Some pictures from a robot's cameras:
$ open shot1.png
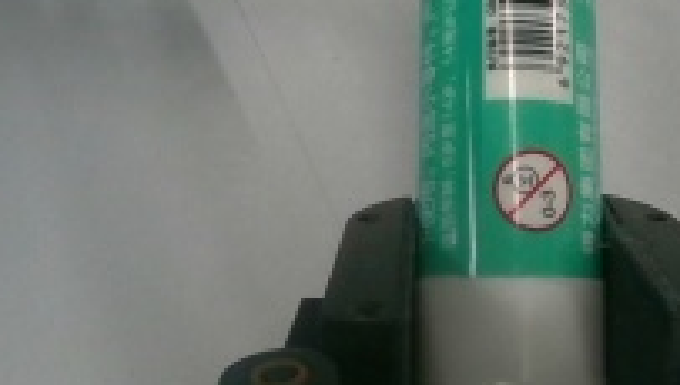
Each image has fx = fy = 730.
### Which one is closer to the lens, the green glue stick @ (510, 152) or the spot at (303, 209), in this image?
The green glue stick @ (510, 152)

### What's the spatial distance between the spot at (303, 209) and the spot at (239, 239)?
16 mm

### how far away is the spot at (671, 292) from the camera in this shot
66 mm

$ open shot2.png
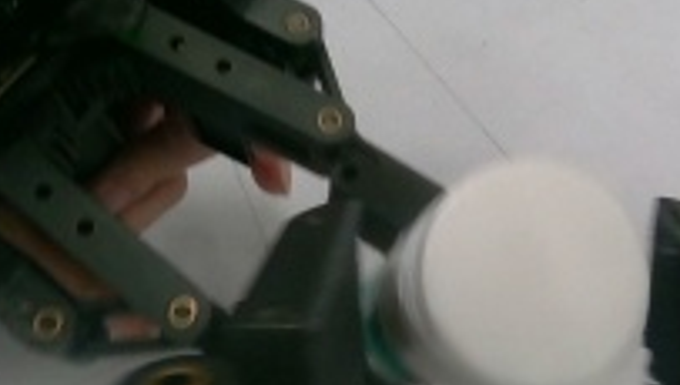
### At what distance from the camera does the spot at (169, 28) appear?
154 mm

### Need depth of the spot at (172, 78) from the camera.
154 mm

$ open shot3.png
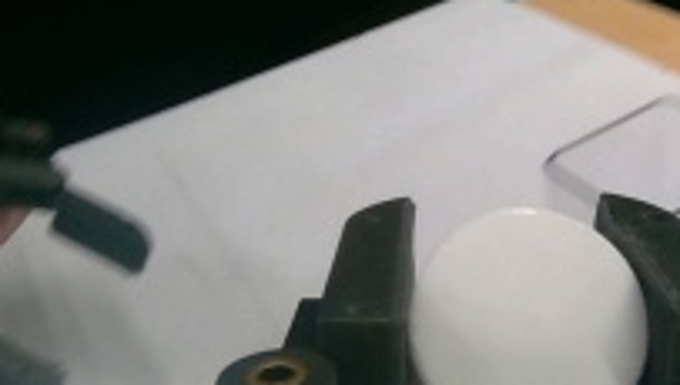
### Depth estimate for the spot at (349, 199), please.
415 mm

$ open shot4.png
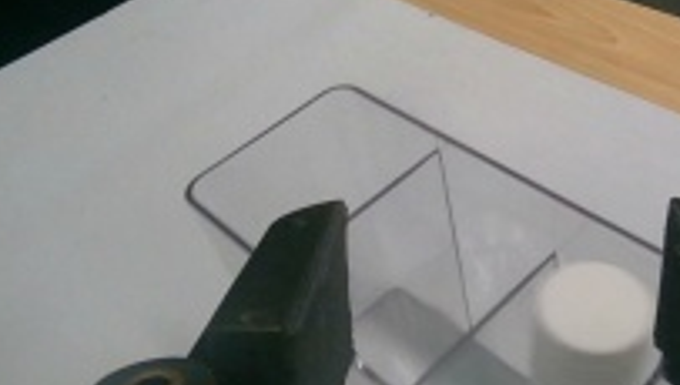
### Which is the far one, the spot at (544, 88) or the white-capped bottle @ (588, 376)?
The spot at (544, 88)

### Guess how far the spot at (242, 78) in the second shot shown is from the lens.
150 mm

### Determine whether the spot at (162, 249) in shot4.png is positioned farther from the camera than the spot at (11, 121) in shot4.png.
Nope

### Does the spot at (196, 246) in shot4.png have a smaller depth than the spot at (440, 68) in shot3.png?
Yep

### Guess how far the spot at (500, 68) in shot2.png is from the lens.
301 mm

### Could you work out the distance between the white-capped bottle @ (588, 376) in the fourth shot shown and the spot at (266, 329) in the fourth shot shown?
92 mm

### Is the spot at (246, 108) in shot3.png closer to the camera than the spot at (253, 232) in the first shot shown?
Nope

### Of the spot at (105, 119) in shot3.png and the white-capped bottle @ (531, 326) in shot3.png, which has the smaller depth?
The white-capped bottle @ (531, 326) in shot3.png

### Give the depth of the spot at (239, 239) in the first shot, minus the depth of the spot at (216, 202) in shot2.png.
-136 mm

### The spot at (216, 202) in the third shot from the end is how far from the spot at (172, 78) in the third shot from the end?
148 mm

